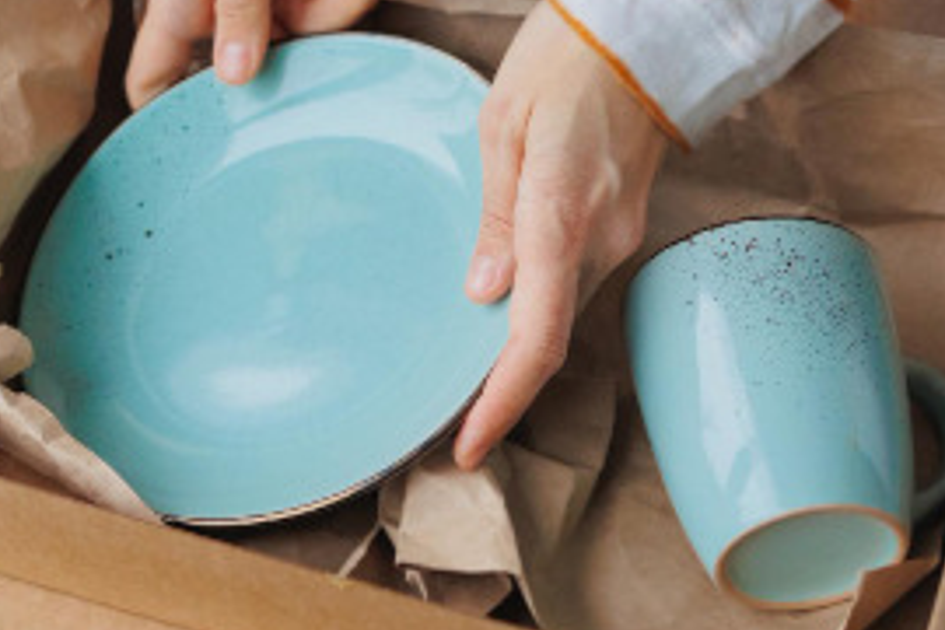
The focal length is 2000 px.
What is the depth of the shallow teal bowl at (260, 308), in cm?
75.7
